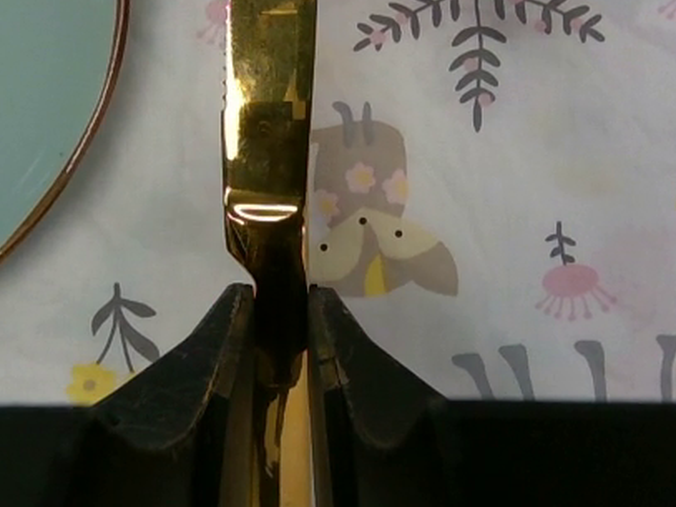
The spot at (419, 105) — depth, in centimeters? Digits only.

19.3

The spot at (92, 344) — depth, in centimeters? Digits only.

18.4

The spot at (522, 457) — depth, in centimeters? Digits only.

3.3

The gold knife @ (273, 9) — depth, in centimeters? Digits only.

12.8

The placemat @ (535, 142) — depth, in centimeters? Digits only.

20.0

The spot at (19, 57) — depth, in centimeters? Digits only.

17.3

